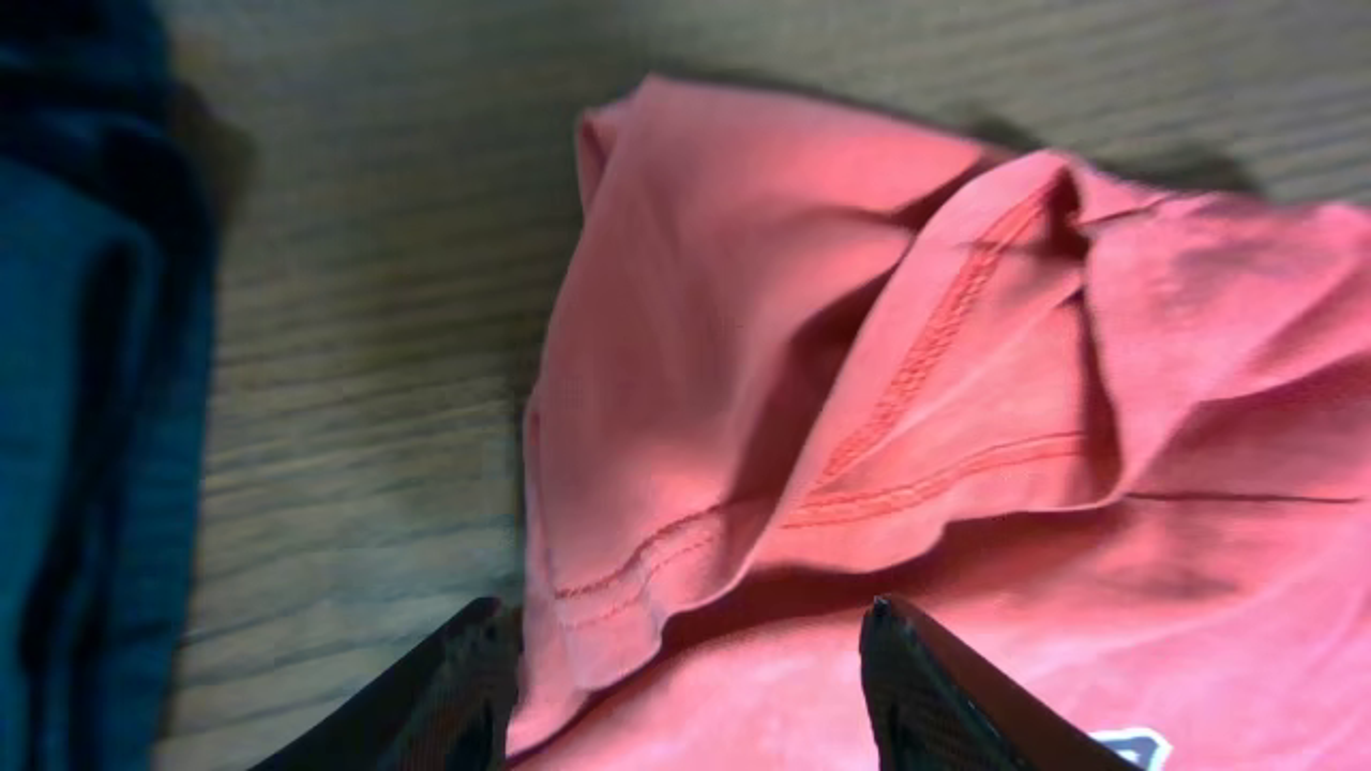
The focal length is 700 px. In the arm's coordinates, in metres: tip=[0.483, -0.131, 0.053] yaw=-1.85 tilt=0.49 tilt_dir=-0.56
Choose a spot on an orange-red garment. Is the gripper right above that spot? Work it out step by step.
Orange-red garment: at (954, 373)
Spot straight below the gripper: (653, 559)
Offset right in the picture ≈ 0.061 m
Offset up in the picture ≈ 0.037 m
Picture right, in the arm's axes = (cos(yaw), sin(yaw)) = (cos(-1.85), sin(-1.85)) = (-0.276, -0.961)
Picture up, in the arm's axes = (-sin(yaw), cos(yaw)) = (0.961, -0.276)
Move = offset right × picture right + offset up × picture up = 0.061 × (-0.276, -0.961) + 0.037 × (0.961, -0.276) = (0.019, -0.069) m
New position = tip + move = (0.483, -0.131) + (0.019, -0.069) = (0.502, -0.200) m
Distance to move = √(0.019² + (-0.069)²) = 0.072 m
Lined up (within 0.02 m)? 0.072 ≥ 0.02, so no
